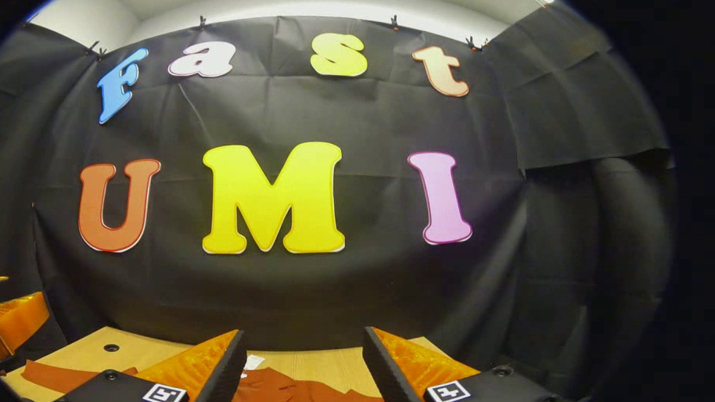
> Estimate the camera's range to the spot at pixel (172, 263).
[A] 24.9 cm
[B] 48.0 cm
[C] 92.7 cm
[B] 48.0 cm
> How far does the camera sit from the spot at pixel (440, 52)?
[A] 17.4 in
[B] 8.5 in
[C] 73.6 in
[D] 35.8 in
[D] 35.8 in
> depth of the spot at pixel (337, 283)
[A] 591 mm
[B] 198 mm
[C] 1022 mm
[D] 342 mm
[A] 591 mm
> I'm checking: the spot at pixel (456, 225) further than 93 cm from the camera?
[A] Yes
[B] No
[B] No
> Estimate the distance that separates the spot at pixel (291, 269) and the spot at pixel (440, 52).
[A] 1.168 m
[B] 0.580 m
[A] 1.168 m
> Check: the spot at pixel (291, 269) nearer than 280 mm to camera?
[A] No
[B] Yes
[A] No
